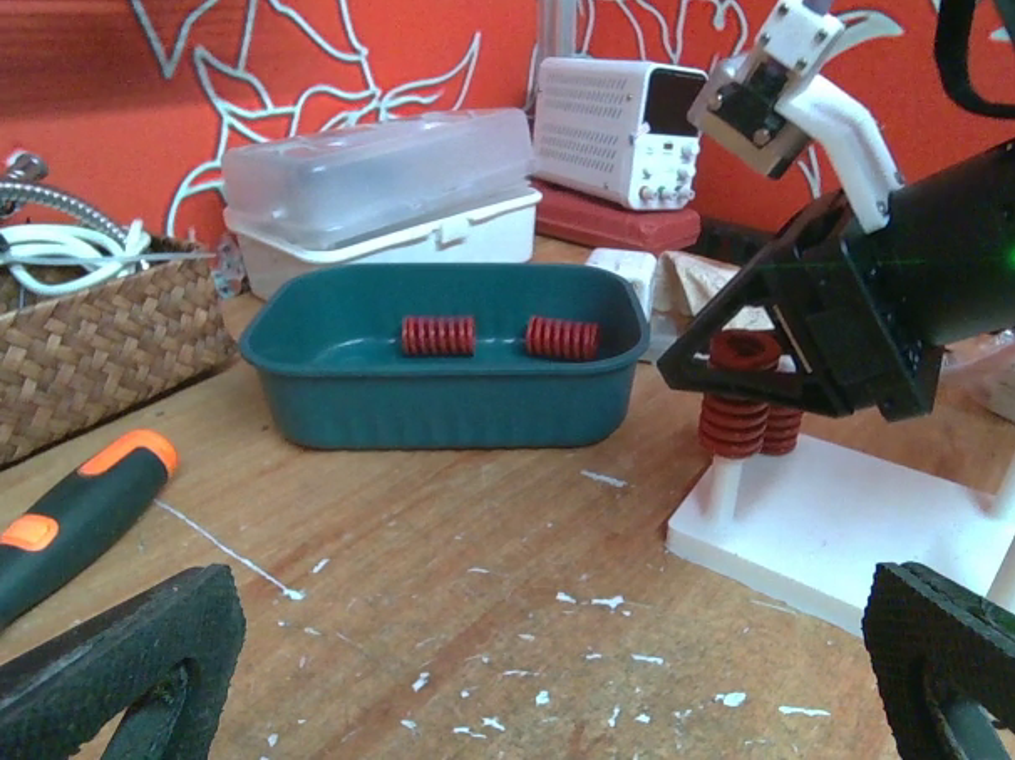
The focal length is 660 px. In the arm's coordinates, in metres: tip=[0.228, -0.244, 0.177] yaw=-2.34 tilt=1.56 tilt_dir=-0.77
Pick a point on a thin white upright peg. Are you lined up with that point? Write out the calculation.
Thin white upright peg: pixel (726, 481)
Spot straight below the gripper: below the image
Gap right in the image ≈ 0.081 m
Gap up in the image ≈ 0.182 m
Image right, in the arm's axes = (cos(yaw), sin(yaw)) = (cos(-2.34), sin(-2.34)) = (-0.696, -0.718)
Image up, in the arm's axes = (-sin(yaw), cos(yaw)) = (0.718, -0.696)
Move = gap right × image right + gap up × image up = 0.081 × (-0.696, -0.718) + 0.182 × (0.718, -0.696) = (0.074, -0.185) m
Goal = tip + move = (0.228, -0.244) + (0.074, -0.185) = (0.302, -0.429) m
Distance to move = √(0.074² + (-0.185)²) = 0.199 m
Lined up (within 0.02 m)? 0.199 ≥ 0.02, so no
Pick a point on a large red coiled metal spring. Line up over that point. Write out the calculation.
Large red coiled metal spring: pixel (737, 424)
Spot straight below the gripper: below the image
Gap right in the image ≈ 0.080 m
Gap up in the image ≈ 0.173 m
Image right, in the arm's axes = (cos(yaw), sin(yaw)) = (cos(-2.34), sin(-2.34)) = (-0.696, -0.718)
Image up, in the arm's axes = (-sin(yaw), cos(yaw)) = (0.718, -0.696)
Move = gap right × image right + gap up × image up = 0.080 × (-0.696, -0.718) + 0.173 × (0.718, -0.696) = (0.069, -0.178) m
Goal = tip + move = (0.228, -0.244) + (0.069, -0.178) = (0.297, -0.422) m
Distance to move = √(0.069² + (-0.178)²) = 0.191 m
Lined up to begin with (within 0.02 m)? 0.191 ≥ 0.02, so no
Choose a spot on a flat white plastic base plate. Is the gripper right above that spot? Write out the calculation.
Flat white plastic base plate: pixel (838, 543)
Spot straight below the gripper: below the image
Gap right in the image ≈ 0.137 m
Gap up in the image ≈ 0.172 m
Image right, in the arm's axes = (cos(yaw), sin(yaw)) = (cos(-2.34), sin(-2.34)) = (-0.696, -0.718)
Image up, in the arm's axes = (-sin(yaw), cos(yaw)) = (0.718, -0.696)
Move = gap right × image right + gap up × image up = 0.137 × (-0.696, -0.718) + 0.172 × (0.718, -0.696) = (0.028, -0.218) m
Goal = tip + move = (0.228, -0.244) + (0.028, -0.218) = (0.256, -0.462) m
Distance to move = √(0.028² + (-0.218)²) = 0.220 m
Lined up (within 0.02 m)? 0.220 ≥ 0.02, so no
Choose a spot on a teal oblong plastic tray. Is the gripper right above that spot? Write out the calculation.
Teal oblong plastic tray: pixel (439, 400)
Spot straight below the gripper: below the image
Gap right in the image ≈ -0.064 m
Gap up in the image ≈ 0.254 m
Image right, in the arm's axes = (cos(yaw), sin(yaw)) = (cos(-2.34), sin(-2.34)) = (-0.696, -0.718)
Image up, in the arm's axes = (-sin(yaw), cos(yaw)) = (0.718, -0.696)
Move = gap right × image right + gap up × image up = -0.064 × (-0.696, -0.718) + 0.254 × (0.718, -0.696) = (0.227, -0.131) m
Goal = tip + move = (0.228, -0.244) + (0.227, -0.131) = (0.455, -0.375) m
Distance to move = √(0.227² + (-0.131)²) = 0.262 m
Lined up (within 0.02 m)? 0.262 ≥ 0.02, so no
